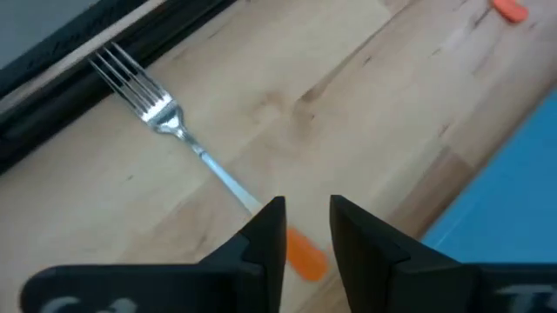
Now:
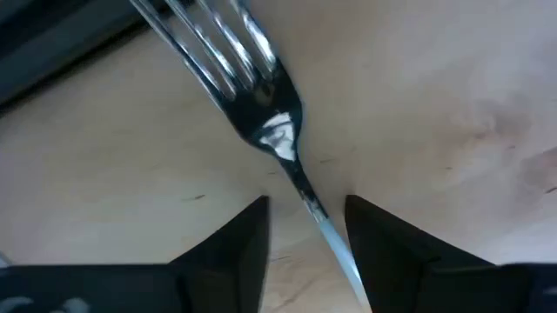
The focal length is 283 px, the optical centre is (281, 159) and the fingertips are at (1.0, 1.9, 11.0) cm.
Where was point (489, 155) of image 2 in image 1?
[272, 111]
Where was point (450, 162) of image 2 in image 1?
[255, 119]
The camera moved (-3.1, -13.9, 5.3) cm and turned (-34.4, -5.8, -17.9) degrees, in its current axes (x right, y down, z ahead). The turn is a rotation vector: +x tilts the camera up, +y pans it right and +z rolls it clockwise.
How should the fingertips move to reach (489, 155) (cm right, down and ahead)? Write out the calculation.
Match in image 1: (272, 111)
Lens distortion: small
Without the rotation = (272, 111) rotated by (34.4, 5.8, 17.9) degrees = (358, -107)
Disparity in y = -107 - 155 = -262 px
Pixels from centre = -107 - 159 = -266 px
Depth = (focal length * move down - pixels from centre * move ahead) / disparity = (283 * (-13.9) - (-266) * 5.3) / (-262) = (-3933.7 - (-1409.8)) / (-262) = -2523.9 / (-262) = 9.6 cm
Right of the camera = (x - centre x) * depth / focal length = (489 - 281) * 9.6 / 283 = 7.1 cm
Down from the camera = (y - centre y) * depth / focal length = (155 - 159) * 9.6 / 283 = -0.1 cm
From the fingertips = (right, down, depth) - fingertips = (7.1, -0.1, 9.6) - (1.0, 1.9, 11.0) = (6.1, -2.0, -1.4) cm
Would closing now pinch that exact spot? no
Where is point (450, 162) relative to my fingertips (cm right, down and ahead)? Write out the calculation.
Match in image 1: (255, 119)
Lens distortion: small
Without the rotation = (255, 119) rotated by (34.4, 5.8, 17.9) degrees = (332, -100)
Disparity in y = -100 - 162 = -262 px
Pixels from centre = -100 - 159 = -259 px
Depth = (focal length * move down - pixels from centre * move ahead) / disparity = (283 * (-13.9) - (-259) * 5.3) / (-262) = (-3933.7 - (-1372.7)) / (-262) = -2561 / (-262) = 9.8 cm
Right of the camera = (x - centre x) * depth / focal length = (450 - 281) * 9.8 / 283 = 5.9 cm
Down from the camera = (y - centre y) * depth / focal length = (162 - 159) * 9.8 / 283 = 0.1 cm
From the fingertips = (right, down, depth) - fingertips = (5.9, 0.1, 9.8) - (1.0, 1.9, 11.0) = (4.9, -1.8, -1.2) cm
Would closing now pinch that exact spot? no
